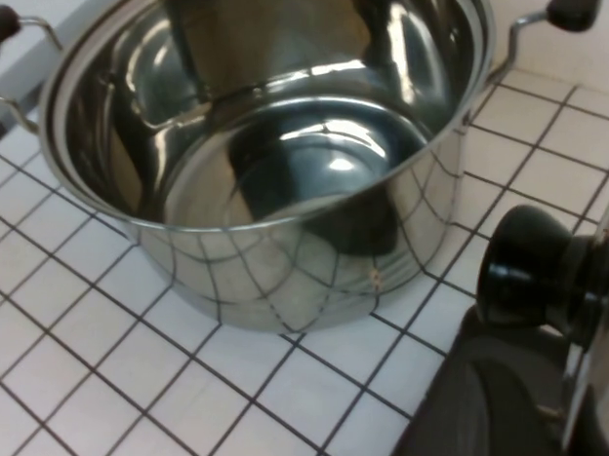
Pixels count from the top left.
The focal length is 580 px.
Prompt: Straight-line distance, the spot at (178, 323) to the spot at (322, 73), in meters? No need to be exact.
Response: approx. 0.21 meters

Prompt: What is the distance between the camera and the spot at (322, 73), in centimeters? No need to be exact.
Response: approx. 44 centimeters

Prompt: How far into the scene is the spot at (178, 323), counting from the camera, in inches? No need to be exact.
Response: approx. 14 inches

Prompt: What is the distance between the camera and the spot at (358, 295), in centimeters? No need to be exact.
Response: approx. 32 centimeters

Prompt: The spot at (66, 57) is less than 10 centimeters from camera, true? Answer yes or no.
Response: no

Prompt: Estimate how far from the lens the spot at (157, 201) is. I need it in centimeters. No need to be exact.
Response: approx. 41 centimeters

